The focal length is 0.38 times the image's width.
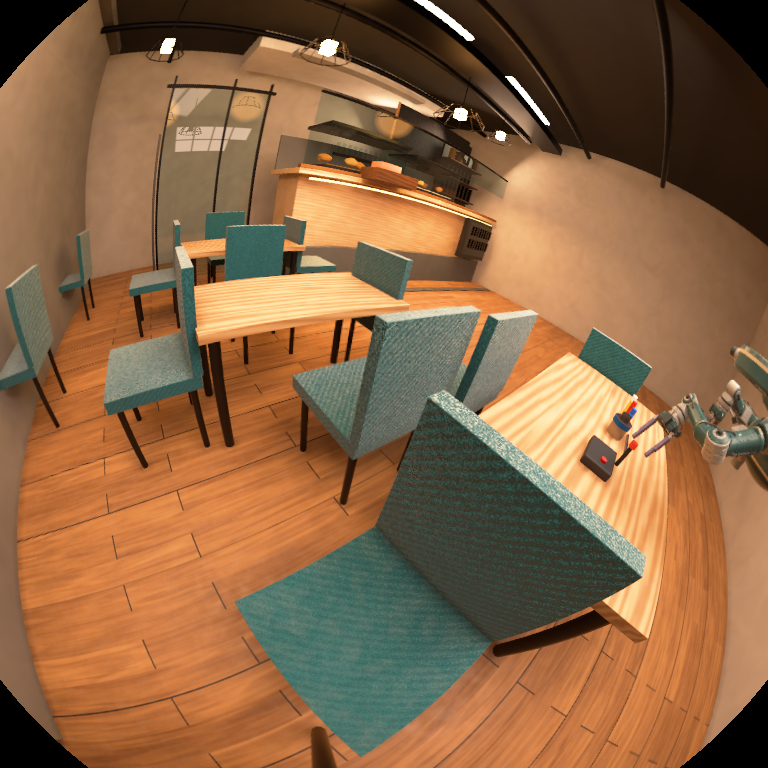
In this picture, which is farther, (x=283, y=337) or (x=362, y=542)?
(x=283, y=337)

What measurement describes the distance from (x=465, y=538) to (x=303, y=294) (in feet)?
4.63

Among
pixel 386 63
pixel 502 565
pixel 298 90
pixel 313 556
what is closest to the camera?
pixel 502 565

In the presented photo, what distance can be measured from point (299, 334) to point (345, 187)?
7.833ft

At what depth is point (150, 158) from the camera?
2.58 meters

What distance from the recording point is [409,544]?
686 millimetres

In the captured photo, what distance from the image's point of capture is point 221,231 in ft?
9.34

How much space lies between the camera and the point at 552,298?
539.1 centimetres

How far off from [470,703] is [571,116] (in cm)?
615.0

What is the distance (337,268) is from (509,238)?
4247 millimetres

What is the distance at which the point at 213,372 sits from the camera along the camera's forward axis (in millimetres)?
1170

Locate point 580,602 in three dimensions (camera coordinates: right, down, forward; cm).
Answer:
(35.5, 39.4, 33.6)

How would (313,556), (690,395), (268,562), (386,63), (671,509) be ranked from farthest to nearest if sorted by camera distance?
(386,63) → (671,509) → (313,556) → (268,562) → (690,395)

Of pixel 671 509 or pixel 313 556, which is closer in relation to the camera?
pixel 313 556

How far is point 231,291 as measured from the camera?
1380 millimetres

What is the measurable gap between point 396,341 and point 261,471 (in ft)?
3.49

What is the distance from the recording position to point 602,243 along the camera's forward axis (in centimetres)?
418.5

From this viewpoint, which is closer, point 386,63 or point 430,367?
point 430,367

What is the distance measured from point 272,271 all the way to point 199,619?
2420mm

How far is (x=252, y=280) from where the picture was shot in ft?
5.15

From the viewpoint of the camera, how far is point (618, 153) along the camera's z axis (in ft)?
9.56

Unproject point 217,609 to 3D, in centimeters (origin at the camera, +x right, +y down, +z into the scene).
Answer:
(-66.0, 89.4, 77.8)

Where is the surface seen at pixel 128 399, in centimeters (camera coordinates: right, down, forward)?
(-110.6, 6.7, 92.3)
